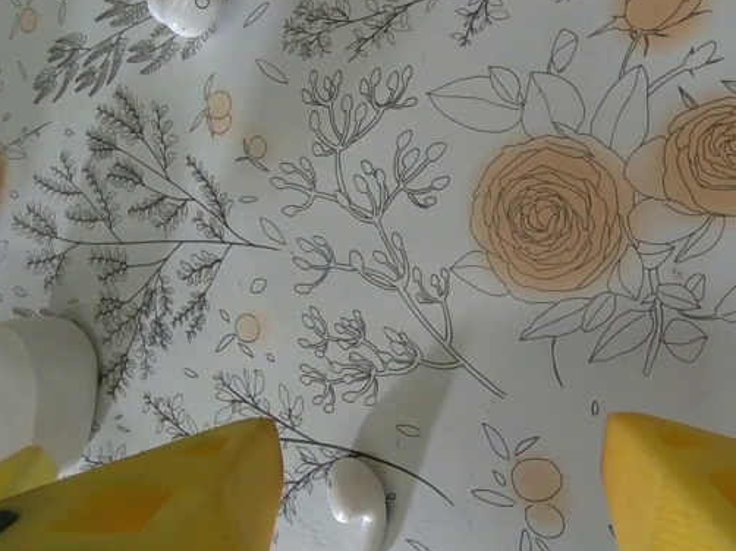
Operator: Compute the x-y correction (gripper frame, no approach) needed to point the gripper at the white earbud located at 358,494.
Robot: 0.021 m left, 0.055 m down
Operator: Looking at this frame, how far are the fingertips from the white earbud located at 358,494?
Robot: 0.070 m
